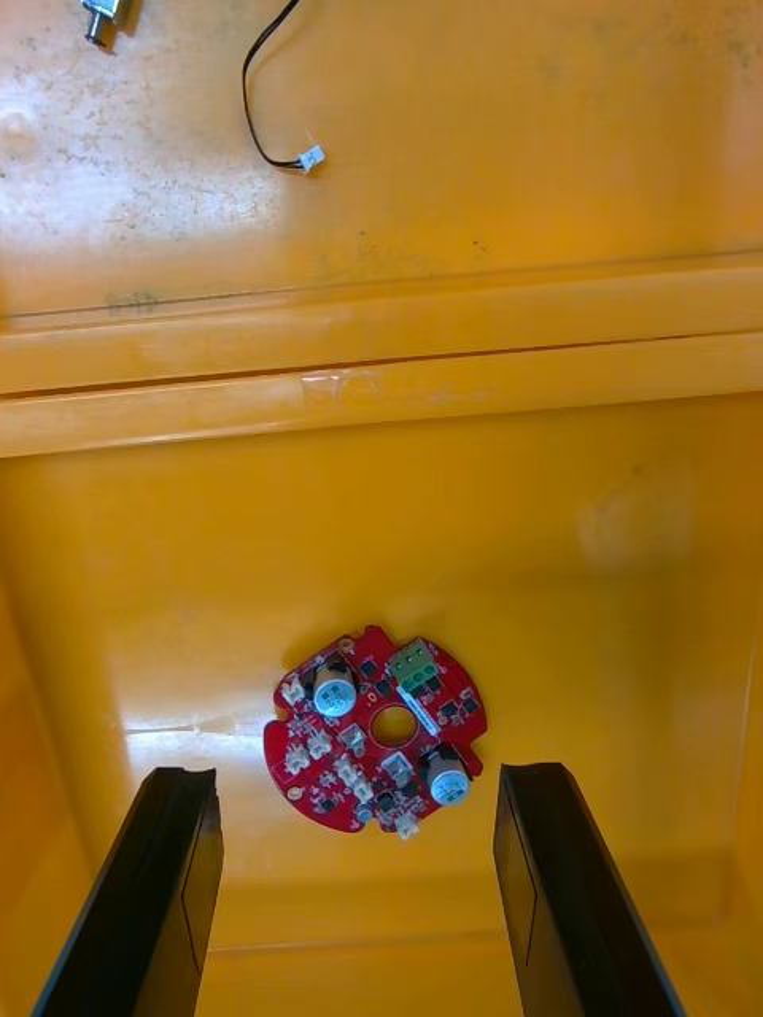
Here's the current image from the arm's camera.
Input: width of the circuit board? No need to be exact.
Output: 90 mm.
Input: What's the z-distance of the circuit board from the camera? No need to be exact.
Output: 256 mm.
